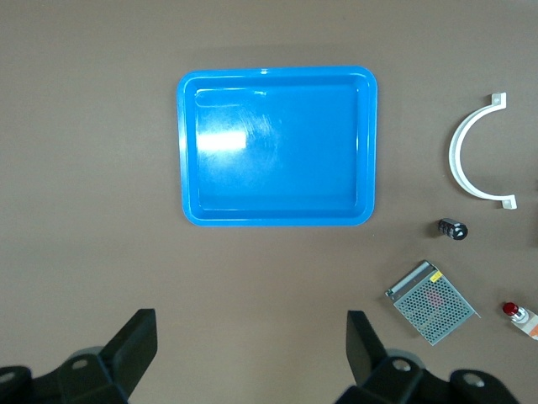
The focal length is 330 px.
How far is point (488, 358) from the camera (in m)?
0.62
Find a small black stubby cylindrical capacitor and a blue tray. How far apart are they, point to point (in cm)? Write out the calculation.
Small black stubby cylindrical capacitor: pixel (450, 227), depth ≈ 54.9 cm
Blue tray: pixel (277, 142), depth ≈ 58.1 cm
Offset across the image ≈ 32.9 cm
Depth offset = 58.1 − 54.9 = 3.2 cm
Distance = √(offset across the image² + depth offset²) = √(32.9² + 3.2²) = 33.1 cm
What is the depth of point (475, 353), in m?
0.62
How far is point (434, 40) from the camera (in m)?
0.55
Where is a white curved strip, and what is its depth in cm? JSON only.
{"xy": [499, 97], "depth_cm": 53.7}
